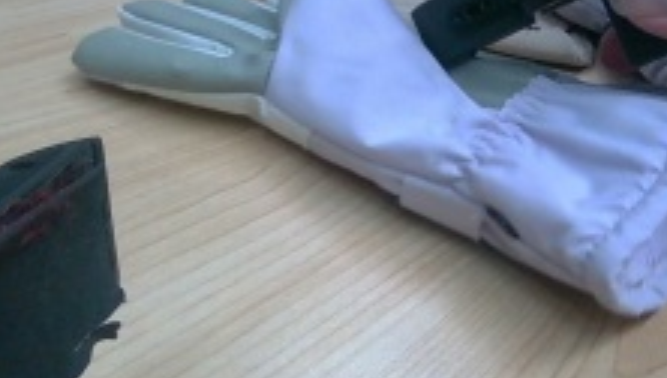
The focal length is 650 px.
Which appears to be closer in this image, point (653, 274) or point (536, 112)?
point (653, 274)

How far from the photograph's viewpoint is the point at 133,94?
0.894 ft

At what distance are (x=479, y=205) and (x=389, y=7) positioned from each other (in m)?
0.087

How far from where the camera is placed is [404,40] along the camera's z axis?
224 millimetres

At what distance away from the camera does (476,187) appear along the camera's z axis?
18.7 centimetres

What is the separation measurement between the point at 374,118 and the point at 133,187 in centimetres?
8.3

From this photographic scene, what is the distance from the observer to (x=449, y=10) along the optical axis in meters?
0.223

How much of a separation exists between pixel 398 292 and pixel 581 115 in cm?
7.7

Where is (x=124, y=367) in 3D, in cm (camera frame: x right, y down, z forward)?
(-5.0, 4.3, 16.2)

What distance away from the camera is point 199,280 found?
186 mm

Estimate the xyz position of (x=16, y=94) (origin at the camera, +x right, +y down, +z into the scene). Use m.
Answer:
(-0.128, -0.039, 0.269)

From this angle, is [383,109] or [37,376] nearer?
[37,376]

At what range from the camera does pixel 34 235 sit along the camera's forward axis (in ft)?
0.246

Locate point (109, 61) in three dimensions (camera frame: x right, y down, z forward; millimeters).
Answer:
(-88, -51, 259)

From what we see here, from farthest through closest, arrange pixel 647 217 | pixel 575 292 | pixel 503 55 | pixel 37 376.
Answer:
1. pixel 503 55
2. pixel 575 292
3. pixel 647 217
4. pixel 37 376

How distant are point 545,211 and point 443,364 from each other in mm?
48

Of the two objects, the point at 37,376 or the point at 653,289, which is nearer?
the point at 37,376

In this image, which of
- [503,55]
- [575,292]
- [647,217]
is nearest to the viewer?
[647,217]

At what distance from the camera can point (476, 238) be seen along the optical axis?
0.196 metres

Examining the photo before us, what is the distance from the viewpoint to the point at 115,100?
26.7 cm

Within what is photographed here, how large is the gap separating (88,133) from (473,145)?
142mm

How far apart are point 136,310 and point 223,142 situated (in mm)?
85

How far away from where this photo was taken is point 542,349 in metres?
0.169
